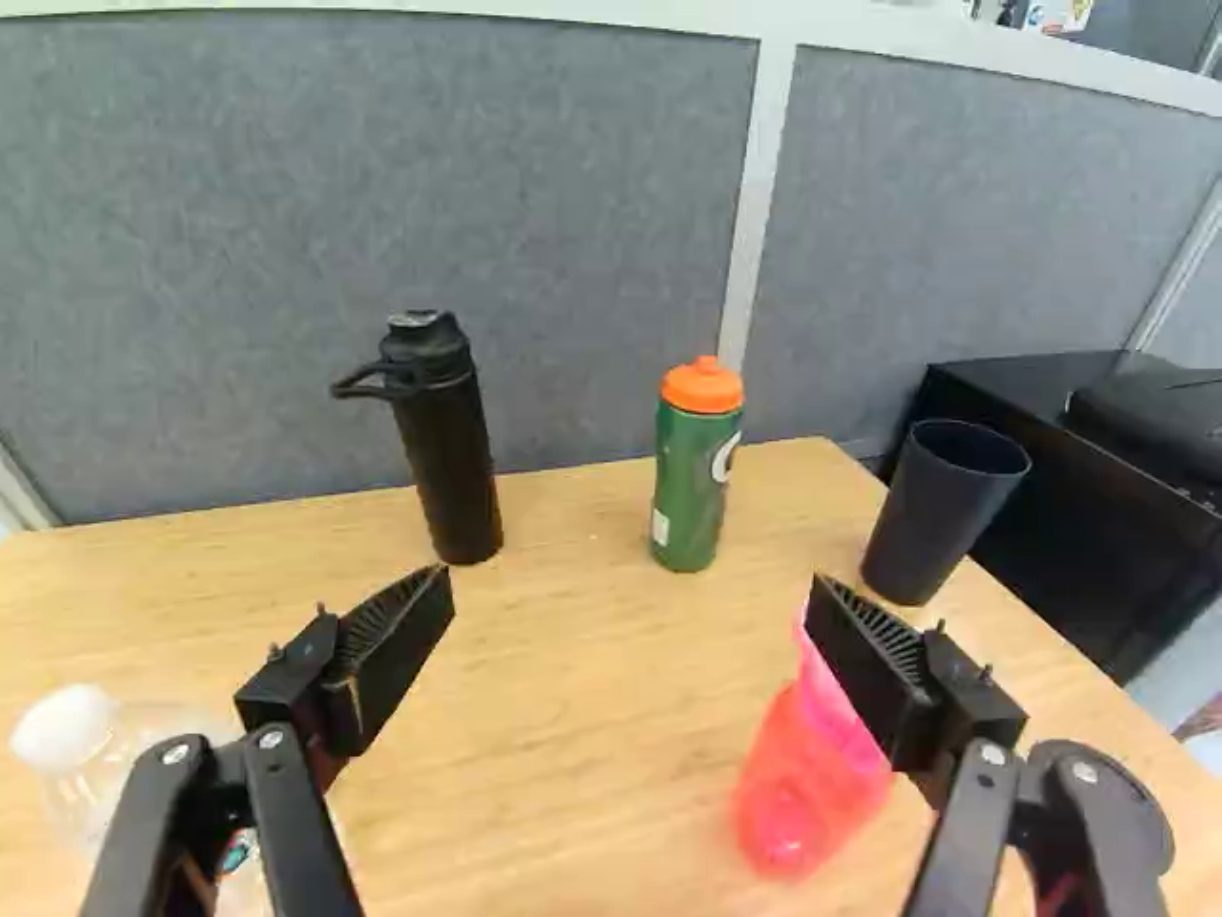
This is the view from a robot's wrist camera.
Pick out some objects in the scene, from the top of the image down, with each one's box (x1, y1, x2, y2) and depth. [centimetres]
black water bottle: [330, 311, 502, 564]; 35.2 cm
green squeeze bottle: [651, 355, 745, 571]; 37.3 cm
black cup: [861, 418, 1031, 606]; 35.9 cm
pink translucent bottle: [733, 625, 892, 879]; 21.2 cm

